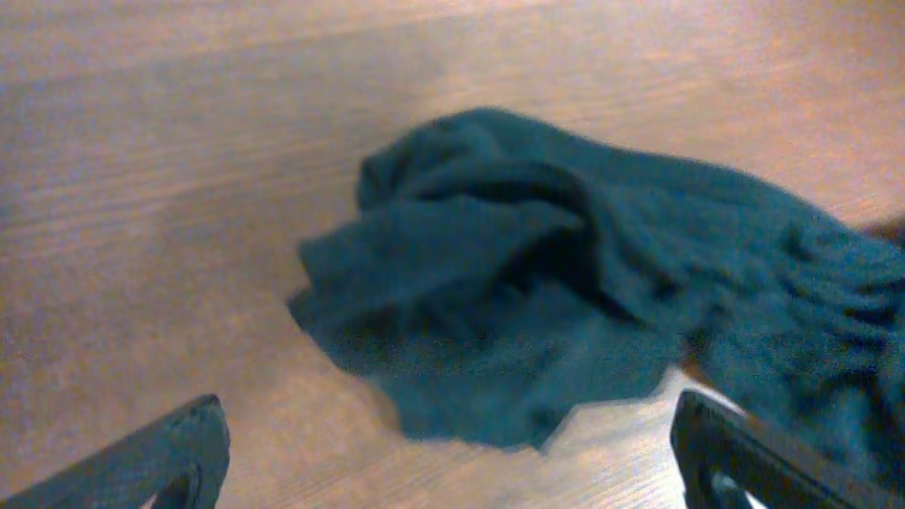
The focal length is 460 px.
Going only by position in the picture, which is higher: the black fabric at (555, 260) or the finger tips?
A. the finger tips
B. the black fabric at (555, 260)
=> B
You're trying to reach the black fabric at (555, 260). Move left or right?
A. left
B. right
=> B
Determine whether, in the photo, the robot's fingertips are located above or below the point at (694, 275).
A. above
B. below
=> B
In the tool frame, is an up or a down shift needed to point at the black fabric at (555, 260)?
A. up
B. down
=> B
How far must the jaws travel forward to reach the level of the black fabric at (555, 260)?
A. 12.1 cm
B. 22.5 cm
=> A
